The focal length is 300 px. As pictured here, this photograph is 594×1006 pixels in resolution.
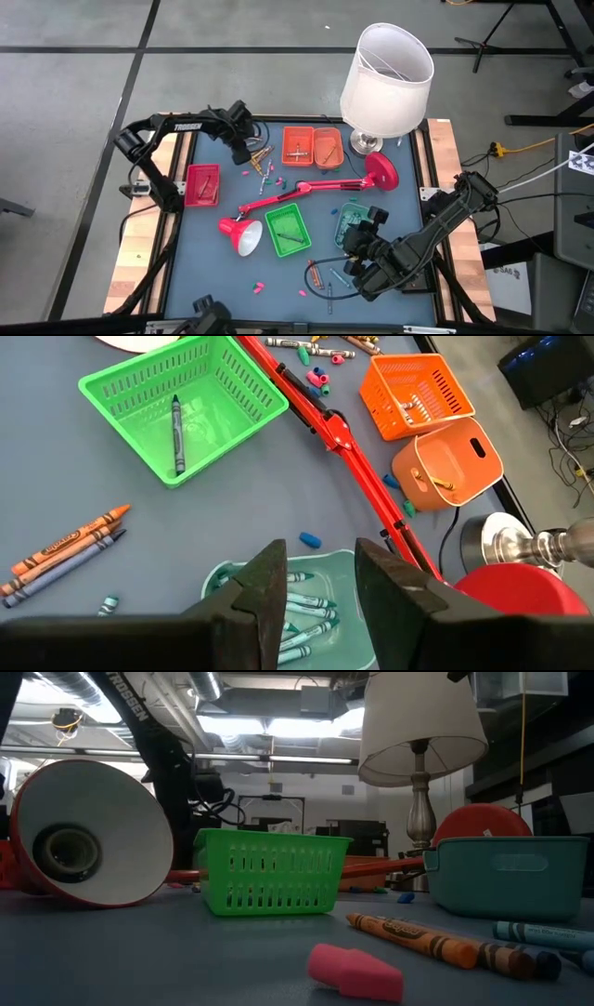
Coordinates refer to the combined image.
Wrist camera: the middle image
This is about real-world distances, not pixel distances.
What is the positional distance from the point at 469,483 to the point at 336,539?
0.812ft

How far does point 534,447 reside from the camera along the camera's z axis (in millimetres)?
2314

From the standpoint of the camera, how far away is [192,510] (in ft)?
0.98

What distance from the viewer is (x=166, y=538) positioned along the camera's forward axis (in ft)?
0.92

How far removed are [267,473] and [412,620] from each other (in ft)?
0.95

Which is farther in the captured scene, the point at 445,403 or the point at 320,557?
the point at 445,403

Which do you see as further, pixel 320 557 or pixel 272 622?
pixel 320 557

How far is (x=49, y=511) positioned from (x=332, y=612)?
0.902 ft

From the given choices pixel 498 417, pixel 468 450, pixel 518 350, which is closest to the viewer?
pixel 468 450

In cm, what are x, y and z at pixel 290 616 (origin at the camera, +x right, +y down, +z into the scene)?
(-0.6, 11.4, 30.0)

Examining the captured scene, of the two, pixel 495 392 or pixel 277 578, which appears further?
pixel 495 392

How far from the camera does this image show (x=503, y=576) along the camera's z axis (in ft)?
1.05

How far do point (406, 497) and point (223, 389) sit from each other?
0.28 m

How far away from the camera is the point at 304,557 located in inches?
11.39

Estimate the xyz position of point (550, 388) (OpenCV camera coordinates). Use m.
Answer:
(1.946, -0.871, 2.291)

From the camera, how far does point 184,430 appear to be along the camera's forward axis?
31.7 cm

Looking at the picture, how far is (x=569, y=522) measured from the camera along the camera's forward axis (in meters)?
2.17

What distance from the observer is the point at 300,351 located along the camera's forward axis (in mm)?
413

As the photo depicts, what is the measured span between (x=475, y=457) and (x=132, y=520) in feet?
1.53

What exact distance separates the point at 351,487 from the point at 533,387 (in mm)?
2838

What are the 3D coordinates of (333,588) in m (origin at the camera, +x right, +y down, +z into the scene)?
(0.040, 0.092, 0.325)

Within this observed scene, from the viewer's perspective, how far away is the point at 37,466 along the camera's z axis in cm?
25.7

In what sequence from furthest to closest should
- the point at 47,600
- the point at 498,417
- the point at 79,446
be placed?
the point at 498,417 → the point at 79,446 → the point at 47,600
